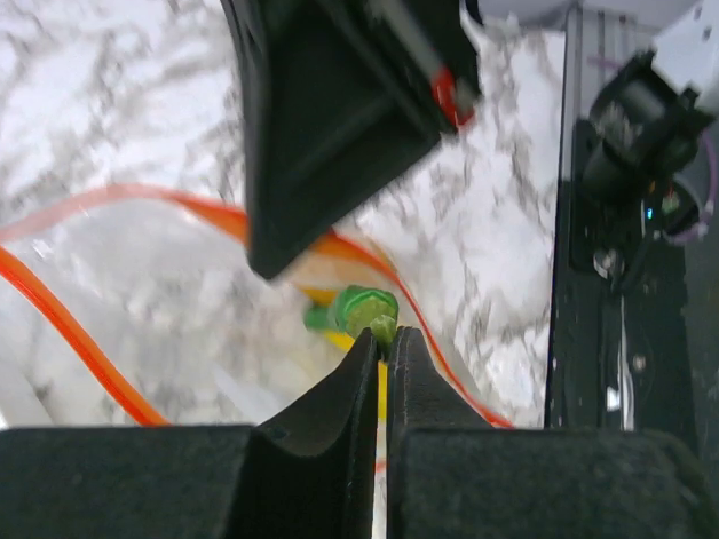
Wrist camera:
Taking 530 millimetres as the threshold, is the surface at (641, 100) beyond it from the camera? Nope
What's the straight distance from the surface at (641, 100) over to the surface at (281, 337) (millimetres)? Best guess: 343 millimetres.
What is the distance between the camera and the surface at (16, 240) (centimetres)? Its depth is about 45.3 centimetres.
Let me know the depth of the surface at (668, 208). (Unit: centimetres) Maybe 46.4 centimetres.
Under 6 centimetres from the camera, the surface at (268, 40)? Nope
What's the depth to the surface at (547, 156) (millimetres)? Maybe 515 millimetres.
